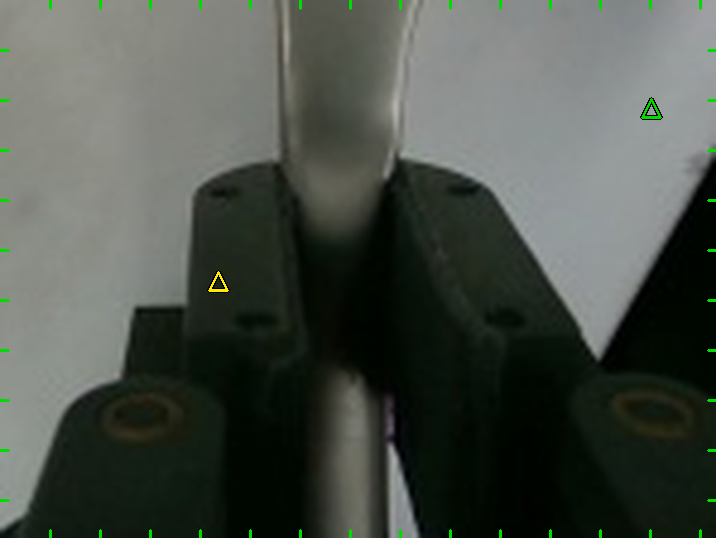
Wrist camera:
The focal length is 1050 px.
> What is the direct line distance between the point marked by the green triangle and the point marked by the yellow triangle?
111 mm
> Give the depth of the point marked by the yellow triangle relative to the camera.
78 mm
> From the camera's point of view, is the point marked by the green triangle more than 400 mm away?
no
